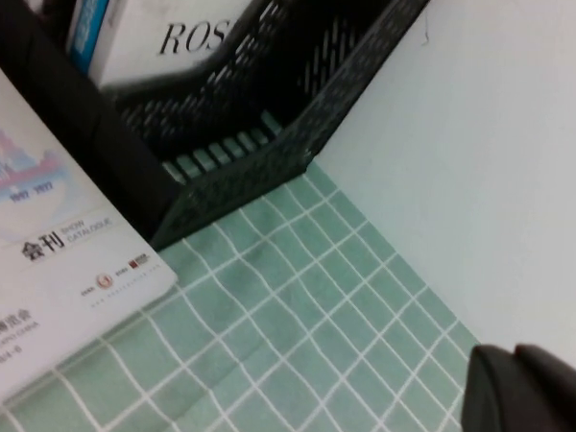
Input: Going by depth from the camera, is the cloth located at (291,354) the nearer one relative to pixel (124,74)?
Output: No.
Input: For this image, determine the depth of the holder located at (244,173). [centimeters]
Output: Around 49.4cm.
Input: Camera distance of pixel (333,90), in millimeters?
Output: Around 510mm.
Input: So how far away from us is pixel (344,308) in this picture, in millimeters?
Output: Around 579mm.
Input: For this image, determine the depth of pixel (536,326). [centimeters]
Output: Around 60.4cm.
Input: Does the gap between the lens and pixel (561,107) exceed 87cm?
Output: No.
